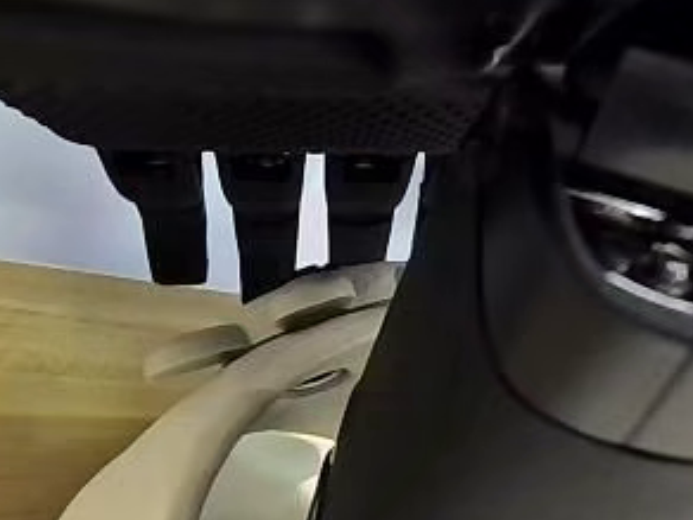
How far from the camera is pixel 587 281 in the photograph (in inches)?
2.05

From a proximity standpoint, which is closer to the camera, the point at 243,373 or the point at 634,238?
the point at 634,238

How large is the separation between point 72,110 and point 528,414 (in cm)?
5.4

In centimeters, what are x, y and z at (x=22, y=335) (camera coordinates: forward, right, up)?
(18.7, -8.6, -2.0)

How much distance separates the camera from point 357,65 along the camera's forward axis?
0.203 feet

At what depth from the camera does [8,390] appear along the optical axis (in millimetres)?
184

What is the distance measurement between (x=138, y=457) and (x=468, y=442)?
0.051 metres

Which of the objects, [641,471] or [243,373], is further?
[243,373]

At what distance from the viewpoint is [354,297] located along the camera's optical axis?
0.416ft

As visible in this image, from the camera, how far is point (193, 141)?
3.15 inches

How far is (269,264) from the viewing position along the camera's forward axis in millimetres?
166

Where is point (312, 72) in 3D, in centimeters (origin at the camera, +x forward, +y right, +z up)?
(6.3, -0.3, 1.6)

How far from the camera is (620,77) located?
53 mm

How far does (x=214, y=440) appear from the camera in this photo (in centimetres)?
9.5

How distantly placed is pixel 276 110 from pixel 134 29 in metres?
0.019

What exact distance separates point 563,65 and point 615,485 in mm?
34

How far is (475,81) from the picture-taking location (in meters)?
0.063

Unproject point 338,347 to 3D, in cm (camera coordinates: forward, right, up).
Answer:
(11.4, -0.1, -1.4)

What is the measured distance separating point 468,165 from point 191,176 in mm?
78

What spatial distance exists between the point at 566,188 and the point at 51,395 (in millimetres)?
171
